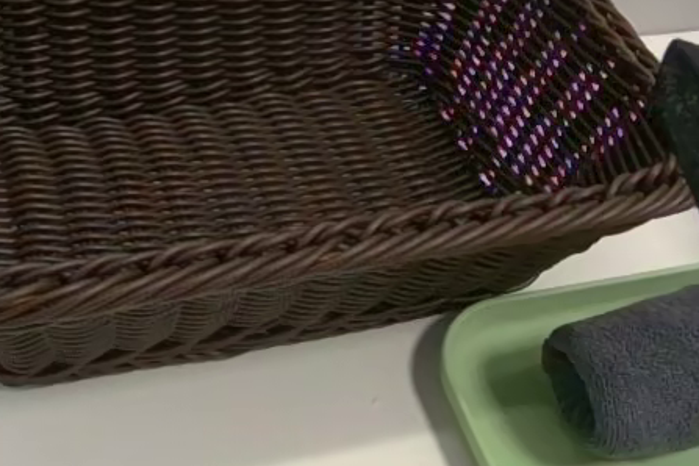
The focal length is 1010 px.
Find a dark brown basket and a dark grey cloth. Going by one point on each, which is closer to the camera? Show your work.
Dark brown basket: pixel (276, 129), depth ≈ 47.0 cm
Dark grey cloth: pixel (659, 374), depth ≈ 33.9 cm
Comparison: 33.9 < 47.0
Closer: dark grey cloth
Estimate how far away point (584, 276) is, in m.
0.428
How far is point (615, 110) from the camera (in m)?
0.388
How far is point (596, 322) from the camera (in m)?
0.355
